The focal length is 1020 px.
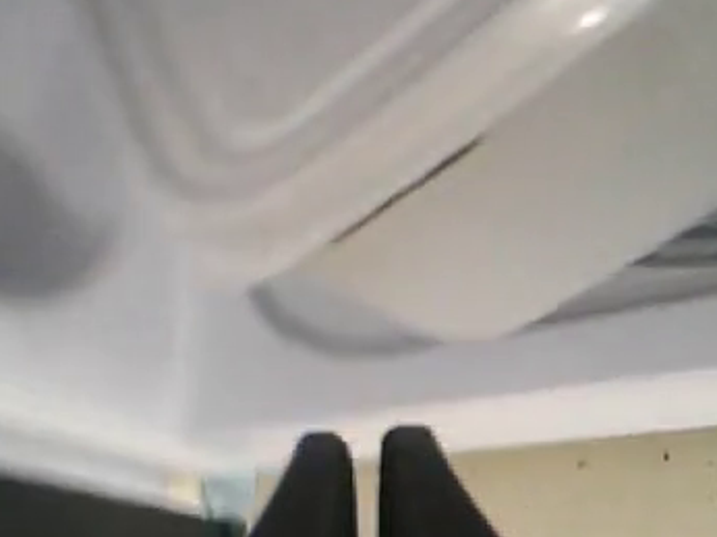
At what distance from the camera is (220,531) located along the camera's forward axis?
0.259 meters

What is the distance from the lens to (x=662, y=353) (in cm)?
16.7

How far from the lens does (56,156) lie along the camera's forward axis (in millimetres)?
239

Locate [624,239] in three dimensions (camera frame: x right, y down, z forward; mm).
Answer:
(34, -4, 131)

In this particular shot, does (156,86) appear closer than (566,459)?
Yes

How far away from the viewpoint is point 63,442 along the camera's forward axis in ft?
0.736

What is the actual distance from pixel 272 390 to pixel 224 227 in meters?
0.098

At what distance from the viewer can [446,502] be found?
0.098 metres

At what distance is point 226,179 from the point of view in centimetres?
12.7

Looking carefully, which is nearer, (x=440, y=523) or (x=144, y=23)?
(x=440, y=523)

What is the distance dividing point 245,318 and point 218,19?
0.100 metres

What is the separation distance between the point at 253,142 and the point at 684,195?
54mm

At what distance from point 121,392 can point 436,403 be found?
0.248ft

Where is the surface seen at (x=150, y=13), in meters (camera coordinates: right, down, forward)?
(-0.031, -0.038, 0.153)

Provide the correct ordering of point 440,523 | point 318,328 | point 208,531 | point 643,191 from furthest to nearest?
point 208,531
point 318,328
point 643,191
point 440,523

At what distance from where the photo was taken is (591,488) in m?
0.231

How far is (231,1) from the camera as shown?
14.2 cm

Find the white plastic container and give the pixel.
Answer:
(525, 50)
